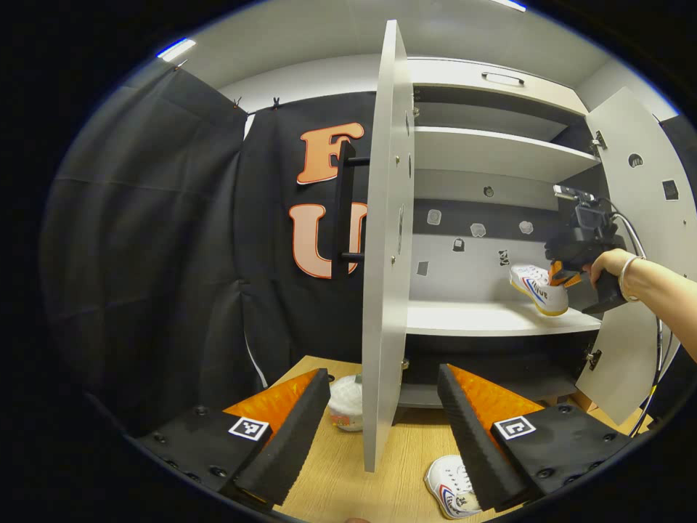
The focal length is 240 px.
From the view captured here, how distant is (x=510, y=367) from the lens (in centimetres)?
44.6

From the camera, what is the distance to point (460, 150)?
45.9 centimetres

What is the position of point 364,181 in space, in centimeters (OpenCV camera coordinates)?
(5.4, -34.4, 82.9)

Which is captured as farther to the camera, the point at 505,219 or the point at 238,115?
the point at 238,115

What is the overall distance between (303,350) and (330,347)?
0.143 m

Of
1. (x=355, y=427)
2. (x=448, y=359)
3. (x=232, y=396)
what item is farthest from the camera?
(x=232, y=396)

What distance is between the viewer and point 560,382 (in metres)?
0.306

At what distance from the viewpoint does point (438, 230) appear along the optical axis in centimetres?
64.9

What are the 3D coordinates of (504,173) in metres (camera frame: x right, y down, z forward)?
(0.458, -0.308, 0.539)

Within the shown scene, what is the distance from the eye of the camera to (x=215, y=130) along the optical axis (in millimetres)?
847

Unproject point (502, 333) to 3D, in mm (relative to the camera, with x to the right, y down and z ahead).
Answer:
(278, 155, 341)

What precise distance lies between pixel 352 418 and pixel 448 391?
0.408 m

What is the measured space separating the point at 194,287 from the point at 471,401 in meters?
1.034

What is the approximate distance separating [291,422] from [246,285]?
1.037 metres

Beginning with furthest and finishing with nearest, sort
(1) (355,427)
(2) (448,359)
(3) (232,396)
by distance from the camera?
(3) (232,396), (2) (448,359), (1) (355,427)

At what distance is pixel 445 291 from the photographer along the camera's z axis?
0.662m

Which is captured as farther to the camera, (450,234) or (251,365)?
(251,365)

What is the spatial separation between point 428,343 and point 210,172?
1.198m

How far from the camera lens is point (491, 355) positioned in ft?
1.761

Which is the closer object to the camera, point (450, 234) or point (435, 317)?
point (435, 317)

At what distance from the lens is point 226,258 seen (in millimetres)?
993

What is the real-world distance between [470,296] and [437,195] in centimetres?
37.1

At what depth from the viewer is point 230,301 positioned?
3.103 feet
